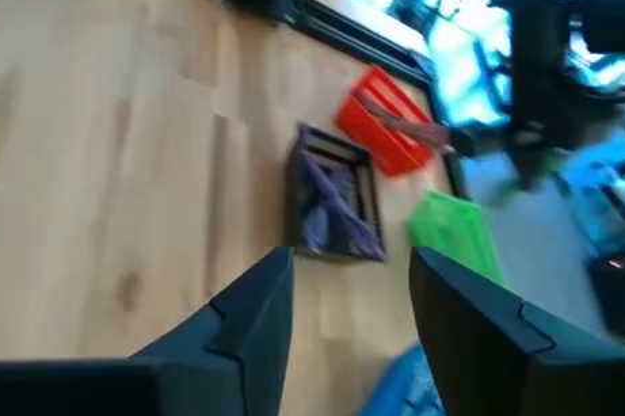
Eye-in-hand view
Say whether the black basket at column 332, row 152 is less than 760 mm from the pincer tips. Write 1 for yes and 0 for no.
1
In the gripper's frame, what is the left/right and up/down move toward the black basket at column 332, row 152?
9 mm right; 97 mm down
